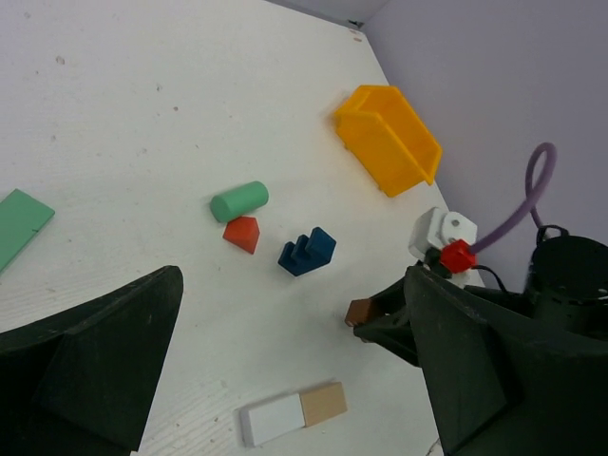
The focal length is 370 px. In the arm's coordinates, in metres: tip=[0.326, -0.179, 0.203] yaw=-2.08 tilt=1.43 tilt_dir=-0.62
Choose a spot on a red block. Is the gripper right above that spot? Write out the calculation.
Red block: at (242, 233)
Going straight down, the gripper lands at: (132, 372)
Error right in the image ≈ 0.072 m
Error up in the image ≈ 0.144 m
Image right, in the arm's axes = (cos(yaw), sin(yaw)) = (cos(-2.08), sin(-2.08)) = (-0.487, -0.873)
Image up, in the arm's axes = (-sin(yaw), cos(yaw)) = (0.873, -0.487)
Move = error right × image right + error up × image up = 0.072 × (-0.487, -0.873) + 0.144 × (0.873, -0.487) = (0.091, -0.133) m
New position = tip + move = (0.326, -0.179) + (0.091, -0.133) = (0.417, -0.312) m
Distance to move = √(0.091² + (-0.133)²) = 0.161 m
Lined up (within 0.02 m)? 0.161 ≥ 0.02, so no
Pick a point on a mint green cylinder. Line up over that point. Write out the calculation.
Mint green cylinder: at (239, 201)
Going straight down, the gripper lands at: (132, 372)
Error right in the image ≈ 0.056 m
Error up in the image ≈ 0.168 m
Image right, in the arm's axes = (cos(yaw), sin(yaw)) = (cos(-2.08), sin(-2.08)) = (-0.487, -0.873)
Image up, in the arm's axes = (-sin(yaw), cos(yaw)) = (0.873, -0.487)
Move = error right × image right + error up × image up = 0.056 × (-0.487, -0.873) + 0.168 × (0.873, -0.487) = (0.119, -0.131) m
New position = tip + move = (0.326, -0.179) + (0.119, -0.131) = (0.445, -0.310) m
Distance to move = √(0.119² + (-0.131)²) = 0.177 m
Lined up before moving (within 0.02 m)? 0.177 ≥ 0.02, so no
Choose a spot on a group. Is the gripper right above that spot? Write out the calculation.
Group: at (309, 255)
Going straight down, the gripper lands at: (132, 372)
Error right in the image ≈ 0.140 m
Error up in the image ≈ 0.129 m
Image right, in the arm's axes = (cos(yaw), sin(yaw)) = (cos(-2.08), sin(-2.08)) = (-0.487, -0.873)
Image up, in the arm's axes = (-sin(yaw), cos(yaw)) = (0.873, -0.487)
Move = error right × image right + error up × image up = 0.140 × (-0.487, -0.873) + 0.129 × (0.873, -0.487) = (0.044, -0.185) m
New position = tip + move = (0.326, -0.179) + (0.044, -0.185) = (0.370, -0.364) m
Distance to move = √(0.044² + (-0.185)²) = 0.190 m
Lined up (within 0.02 m)? 0.190 ≥ 0.02, so no
